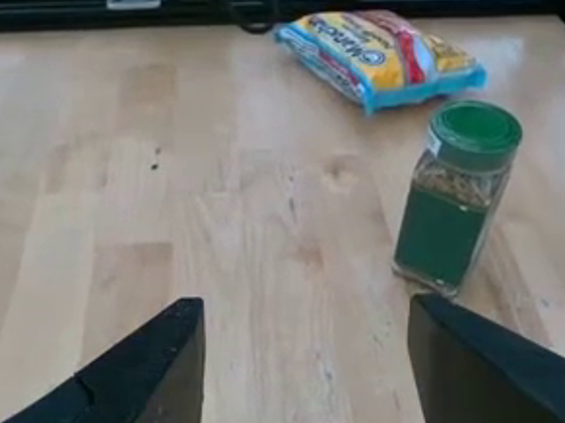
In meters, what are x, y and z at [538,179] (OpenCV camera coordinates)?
(0.179, -0.023, 0.453)

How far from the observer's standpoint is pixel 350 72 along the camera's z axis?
478mm

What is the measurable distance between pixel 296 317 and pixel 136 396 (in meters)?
0.29

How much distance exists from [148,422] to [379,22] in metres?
0.51

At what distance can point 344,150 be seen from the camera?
0.47m

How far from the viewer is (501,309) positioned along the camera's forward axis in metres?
0.37

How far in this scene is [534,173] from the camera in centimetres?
45.8

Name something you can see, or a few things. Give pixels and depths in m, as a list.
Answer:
- jar [453, 196]: 0.325 m

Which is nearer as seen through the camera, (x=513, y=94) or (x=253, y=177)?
(x=253, y=177)

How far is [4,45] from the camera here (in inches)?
22.25

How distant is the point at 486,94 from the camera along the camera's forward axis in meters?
0.53

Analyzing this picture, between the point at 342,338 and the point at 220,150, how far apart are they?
0.18 meters

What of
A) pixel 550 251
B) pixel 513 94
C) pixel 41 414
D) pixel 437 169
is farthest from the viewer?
pixel 513 94

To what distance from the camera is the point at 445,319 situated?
9.4cm

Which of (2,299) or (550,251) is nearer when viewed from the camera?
(2,299)

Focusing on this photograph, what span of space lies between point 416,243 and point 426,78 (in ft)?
0.59

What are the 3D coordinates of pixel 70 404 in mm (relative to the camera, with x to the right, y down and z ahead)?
(-23, 21, 66)

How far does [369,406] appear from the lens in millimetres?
322
